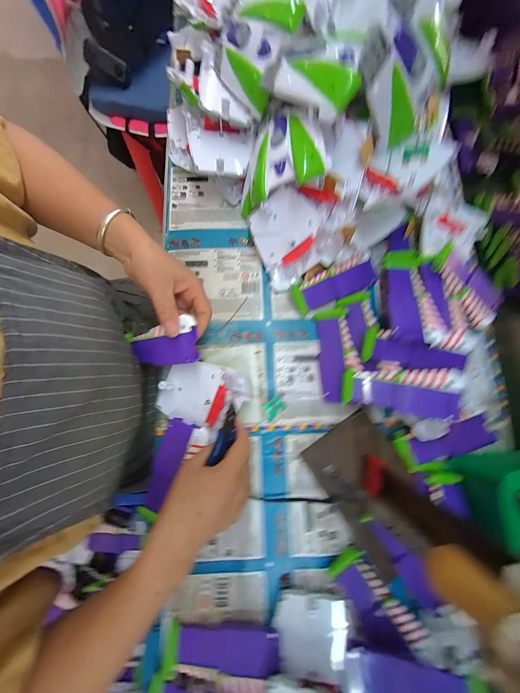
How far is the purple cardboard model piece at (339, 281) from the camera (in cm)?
32.3
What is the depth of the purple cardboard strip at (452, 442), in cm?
28.6
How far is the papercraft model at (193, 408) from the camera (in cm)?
27.7
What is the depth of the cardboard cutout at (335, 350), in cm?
31.1
